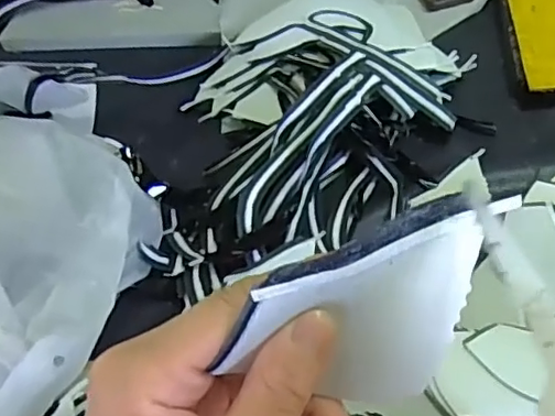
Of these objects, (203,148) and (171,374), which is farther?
(203,148)

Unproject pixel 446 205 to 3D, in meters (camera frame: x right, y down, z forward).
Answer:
(0.055, -0.001, 0.202)

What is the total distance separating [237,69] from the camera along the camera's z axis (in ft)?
2.365

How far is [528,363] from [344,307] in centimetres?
27.9

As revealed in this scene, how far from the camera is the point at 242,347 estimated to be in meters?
0.197

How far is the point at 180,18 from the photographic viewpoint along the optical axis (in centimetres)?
81.2

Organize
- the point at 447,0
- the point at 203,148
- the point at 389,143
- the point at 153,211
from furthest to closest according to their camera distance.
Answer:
the point at 447,0 → the point at 203,148 → the point at 389,143 → the point at 153,211

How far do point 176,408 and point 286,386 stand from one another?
0.109 feet

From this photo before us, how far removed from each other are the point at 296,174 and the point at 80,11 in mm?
445

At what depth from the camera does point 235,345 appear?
7.66 inches

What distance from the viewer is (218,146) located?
0.680 meters

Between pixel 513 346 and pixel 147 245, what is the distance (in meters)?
0.301

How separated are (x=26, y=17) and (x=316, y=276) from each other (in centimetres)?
79.5

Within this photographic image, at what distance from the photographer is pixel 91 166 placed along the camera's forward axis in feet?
1.680

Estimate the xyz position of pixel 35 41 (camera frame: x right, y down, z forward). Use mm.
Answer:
(-310, -217, 848)

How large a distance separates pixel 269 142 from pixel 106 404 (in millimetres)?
442

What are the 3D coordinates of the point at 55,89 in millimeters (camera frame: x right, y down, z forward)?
(-222, -120, 660)

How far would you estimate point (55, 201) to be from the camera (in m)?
0.490

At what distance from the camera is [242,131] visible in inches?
26.66

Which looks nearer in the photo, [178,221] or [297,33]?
[178,221]

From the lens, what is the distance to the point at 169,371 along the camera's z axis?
0.627 ft

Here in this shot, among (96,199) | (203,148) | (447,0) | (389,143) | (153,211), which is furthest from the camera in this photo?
(447,0)

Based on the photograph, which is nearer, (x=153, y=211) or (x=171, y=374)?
(x=171, y=374)
